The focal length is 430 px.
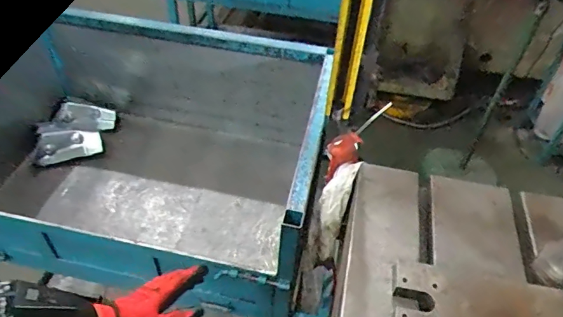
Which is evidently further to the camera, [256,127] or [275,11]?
[275,11]

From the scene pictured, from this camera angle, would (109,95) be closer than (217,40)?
No

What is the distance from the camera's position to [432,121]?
2671mm

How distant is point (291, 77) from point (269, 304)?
0.663 meters

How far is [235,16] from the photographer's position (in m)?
2.463

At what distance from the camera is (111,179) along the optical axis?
1326mm

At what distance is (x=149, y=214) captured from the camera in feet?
4.106

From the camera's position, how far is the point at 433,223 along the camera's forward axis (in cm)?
76.2

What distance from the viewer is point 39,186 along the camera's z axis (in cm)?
134.5

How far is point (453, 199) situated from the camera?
2.606 feet

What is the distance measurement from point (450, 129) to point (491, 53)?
49.5 centimetres

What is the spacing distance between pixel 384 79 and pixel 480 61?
56.7 centimetres

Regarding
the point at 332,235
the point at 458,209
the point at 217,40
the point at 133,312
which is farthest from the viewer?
the point at 217,40

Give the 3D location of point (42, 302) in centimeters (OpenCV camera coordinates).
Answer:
(-24.3, 14.7, 43.5)

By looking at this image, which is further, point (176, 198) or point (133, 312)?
point (176, 198)

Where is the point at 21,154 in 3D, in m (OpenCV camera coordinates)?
(-0.803, -0.013, 1.320)

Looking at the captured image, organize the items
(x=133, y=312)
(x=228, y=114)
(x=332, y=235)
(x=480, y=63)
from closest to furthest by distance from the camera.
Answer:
(x=133, y=312), (x=332, y=235), (x=228, y=114), (x=480, y=63)

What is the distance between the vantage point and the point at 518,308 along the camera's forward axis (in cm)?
61.5

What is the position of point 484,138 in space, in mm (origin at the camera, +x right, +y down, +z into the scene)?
(1220, -120, 2569)

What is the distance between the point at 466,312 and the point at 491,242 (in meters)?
0.155

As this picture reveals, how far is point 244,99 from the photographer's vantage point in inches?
54.64

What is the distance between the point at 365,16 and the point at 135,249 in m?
0.702

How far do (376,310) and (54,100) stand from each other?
52.29 inches
